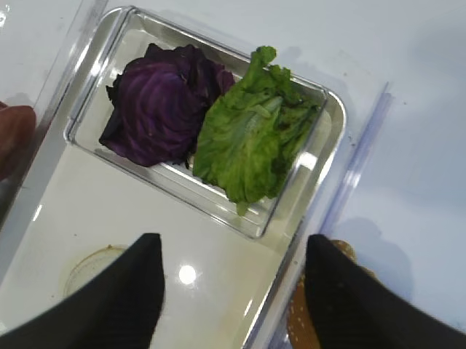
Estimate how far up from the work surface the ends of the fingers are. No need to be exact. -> 21 cm.
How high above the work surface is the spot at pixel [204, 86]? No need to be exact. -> 3 cm.
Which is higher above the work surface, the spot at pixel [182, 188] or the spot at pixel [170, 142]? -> The spot at pixel [170, 142].
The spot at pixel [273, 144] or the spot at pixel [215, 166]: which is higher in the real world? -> The spot at pixel [273, 144].
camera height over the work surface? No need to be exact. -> 33 cm.
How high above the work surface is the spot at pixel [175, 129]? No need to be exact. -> 4 cm.
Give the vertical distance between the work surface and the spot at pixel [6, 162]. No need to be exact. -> 2 cm.
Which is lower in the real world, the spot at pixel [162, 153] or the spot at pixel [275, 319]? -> The spot at pixel [275, 319].
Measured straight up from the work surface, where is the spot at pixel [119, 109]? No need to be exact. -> 3 cm.
